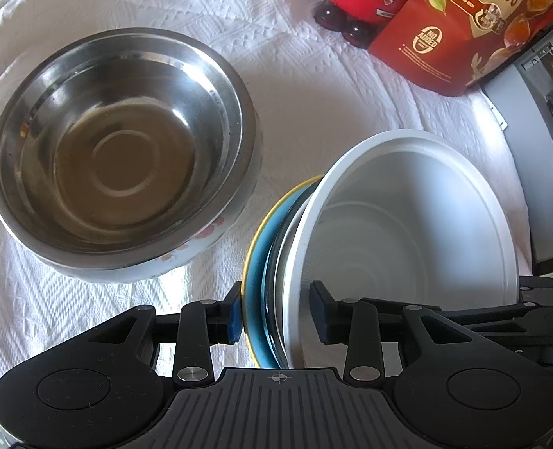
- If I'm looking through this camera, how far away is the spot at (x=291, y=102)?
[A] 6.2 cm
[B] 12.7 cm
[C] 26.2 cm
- C
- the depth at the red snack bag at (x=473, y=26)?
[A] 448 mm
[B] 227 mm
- B
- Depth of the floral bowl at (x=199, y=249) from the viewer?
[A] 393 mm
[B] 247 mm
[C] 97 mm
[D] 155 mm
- D
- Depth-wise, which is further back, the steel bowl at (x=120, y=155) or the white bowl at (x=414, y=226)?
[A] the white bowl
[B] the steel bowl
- B
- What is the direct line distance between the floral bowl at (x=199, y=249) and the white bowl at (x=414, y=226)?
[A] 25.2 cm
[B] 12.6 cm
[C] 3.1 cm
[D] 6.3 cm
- B
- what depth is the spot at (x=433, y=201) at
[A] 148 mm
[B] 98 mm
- A
